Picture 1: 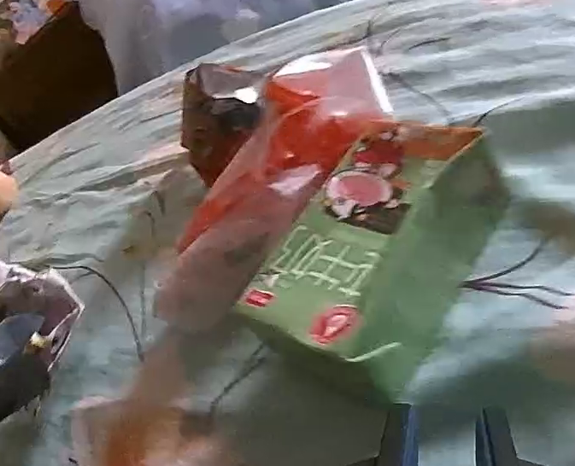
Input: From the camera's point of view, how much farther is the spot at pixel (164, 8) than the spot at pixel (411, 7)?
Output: 20.3 centimetres
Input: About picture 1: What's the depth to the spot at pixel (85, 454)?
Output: 20.2 centimetres
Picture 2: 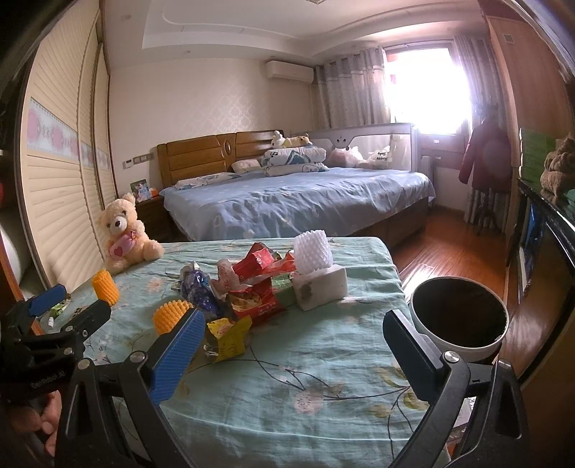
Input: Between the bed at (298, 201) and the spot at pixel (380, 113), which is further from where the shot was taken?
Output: the spot at pixel (380, 113)
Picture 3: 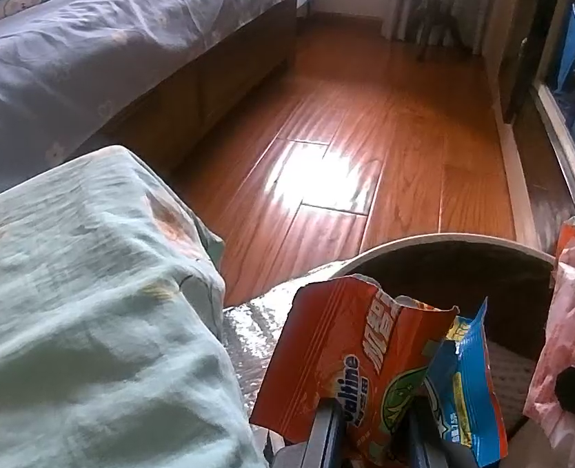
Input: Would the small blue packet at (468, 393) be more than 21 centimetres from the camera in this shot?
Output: no
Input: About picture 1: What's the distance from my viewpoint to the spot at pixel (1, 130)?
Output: 196.6 centimetres
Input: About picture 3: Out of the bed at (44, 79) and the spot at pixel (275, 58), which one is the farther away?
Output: the spot at pixel (275, 58)
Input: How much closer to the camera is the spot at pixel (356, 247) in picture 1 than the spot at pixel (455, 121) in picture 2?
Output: 154.2 centimetres
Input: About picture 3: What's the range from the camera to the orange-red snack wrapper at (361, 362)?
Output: 10.0 centimetres
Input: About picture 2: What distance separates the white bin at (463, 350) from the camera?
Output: 20.9 centimetres
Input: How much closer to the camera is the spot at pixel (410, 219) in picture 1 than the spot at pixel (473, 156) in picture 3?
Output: 105.4 centimetres
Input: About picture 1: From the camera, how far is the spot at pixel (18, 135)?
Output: 200.4 centimetres
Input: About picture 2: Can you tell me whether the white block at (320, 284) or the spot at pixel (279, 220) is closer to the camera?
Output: the white block at (320, 284)
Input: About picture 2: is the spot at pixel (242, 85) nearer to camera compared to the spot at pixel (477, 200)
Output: no
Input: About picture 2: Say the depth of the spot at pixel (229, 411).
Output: 17.7 centimetres
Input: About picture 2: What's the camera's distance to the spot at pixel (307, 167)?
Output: 192.4 centimetres
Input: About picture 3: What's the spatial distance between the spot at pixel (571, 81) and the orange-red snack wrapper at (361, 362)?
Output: 89.1 centimetres
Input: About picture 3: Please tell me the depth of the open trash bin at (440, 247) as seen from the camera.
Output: 22.8 centimetres
